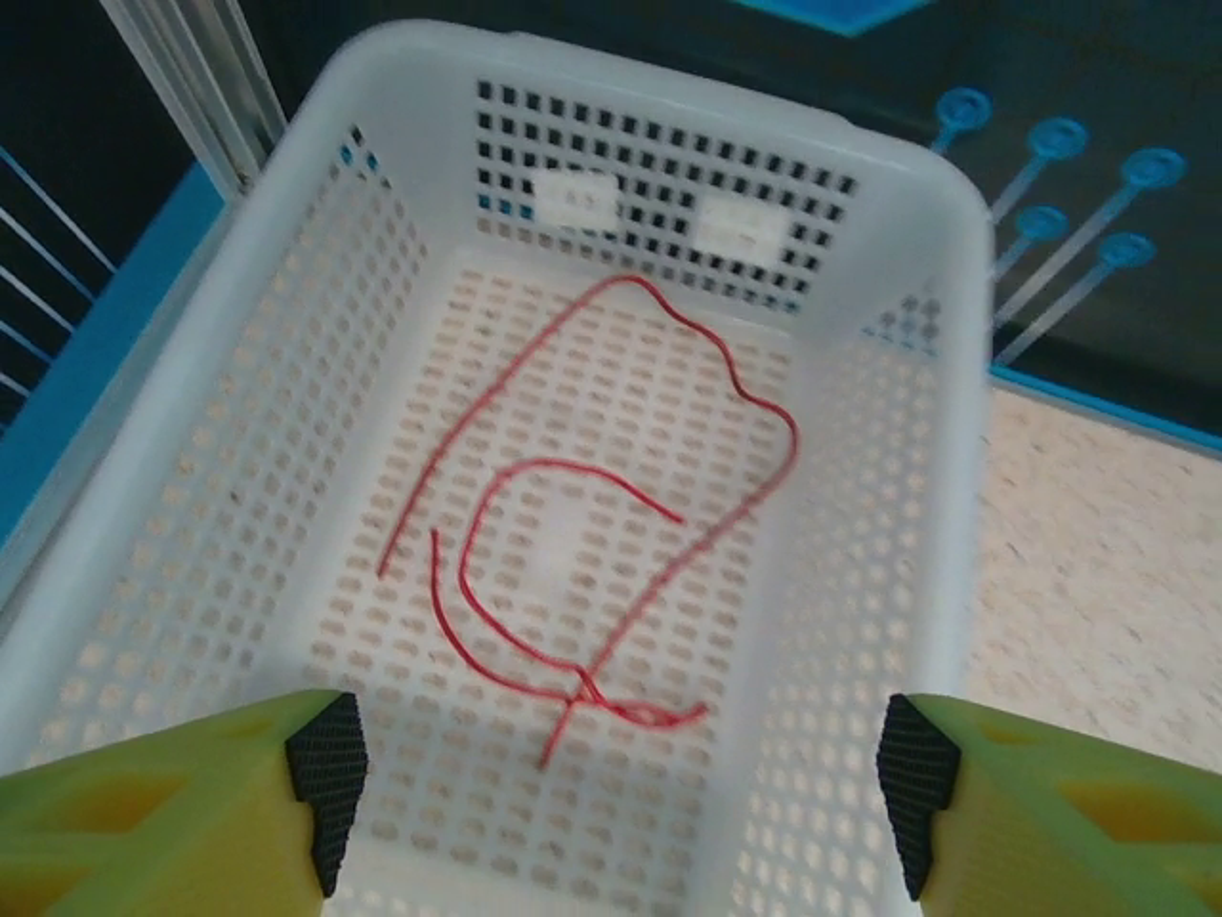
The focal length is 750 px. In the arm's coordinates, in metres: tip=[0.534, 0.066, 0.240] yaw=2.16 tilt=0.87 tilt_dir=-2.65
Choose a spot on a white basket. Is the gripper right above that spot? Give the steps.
White basket: at (388, 266)
Going straight down, the gripper lands at: (562, 752)
Offset right in the image ≈ -0.085 m
Offset up in the image ≈ 0.201 m
Image right, in the arm's axes = (cos(yaw), sin(yaw)) = (cos(2.16), sin(2.16)) = (-0.556, 0.831)
Image up, in the arm's axes = (-sin(yaw), cos(yaw)) = (-0.831, -0.556)
Move = offset right × image right + offset up × image up = -0.085 × (-0.556, 0.831) + 0.201 × (-0.831, -0.556) = (-0.120, -0.182) m
New position = tip + move = (0.534, 0.066) + (-0.120, -0.182) = (0.414, -0.116) m
Length of the move = √((-0.120)² + (-0.182)²) = 0.218 m
Lined up (within 0.02 m)? 0.218 ≥ 0.02, so no
